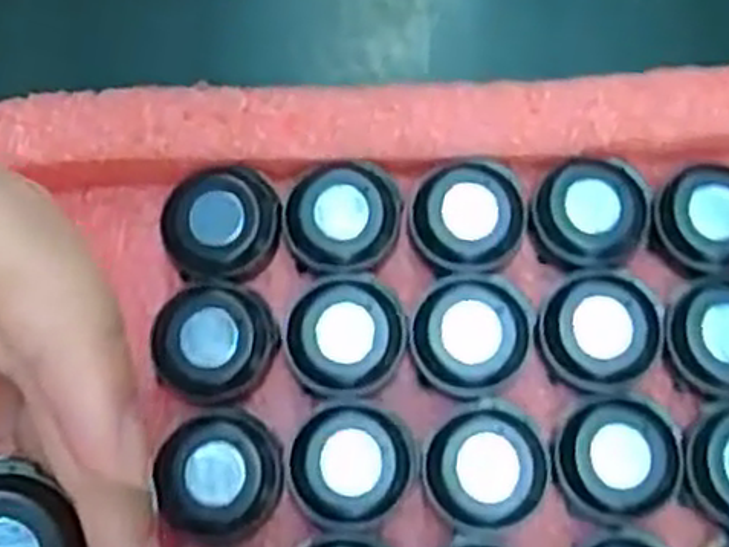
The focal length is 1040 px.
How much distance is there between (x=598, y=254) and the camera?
260 millimetres

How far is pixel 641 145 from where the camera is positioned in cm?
26.7

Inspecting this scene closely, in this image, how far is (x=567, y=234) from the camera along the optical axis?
260mm

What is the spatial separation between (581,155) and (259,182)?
0.272 ft

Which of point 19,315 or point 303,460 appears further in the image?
point 303,460

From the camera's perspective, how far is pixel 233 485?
0.796 ft

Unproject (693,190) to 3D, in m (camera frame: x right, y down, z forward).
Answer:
(0.083, -0.021, 0.264)

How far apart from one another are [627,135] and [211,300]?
0.112 meters

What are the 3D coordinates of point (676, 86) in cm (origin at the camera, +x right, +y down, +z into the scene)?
(8.0, -4.8, 26.7)

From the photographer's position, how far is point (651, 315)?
0.255 m

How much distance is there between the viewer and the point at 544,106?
0.873 feet

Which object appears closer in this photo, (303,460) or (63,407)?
(63,407)

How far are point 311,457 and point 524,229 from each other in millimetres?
79

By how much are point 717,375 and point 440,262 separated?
0.071 meters

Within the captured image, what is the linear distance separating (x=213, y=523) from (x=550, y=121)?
128 millimetres

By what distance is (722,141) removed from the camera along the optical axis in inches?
10.56

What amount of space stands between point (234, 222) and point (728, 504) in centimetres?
13.5

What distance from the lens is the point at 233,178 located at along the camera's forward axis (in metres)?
0.264

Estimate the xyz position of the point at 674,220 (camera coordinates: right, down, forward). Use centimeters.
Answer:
(7.8, -1.3, 26.3)

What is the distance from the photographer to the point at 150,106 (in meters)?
0.266
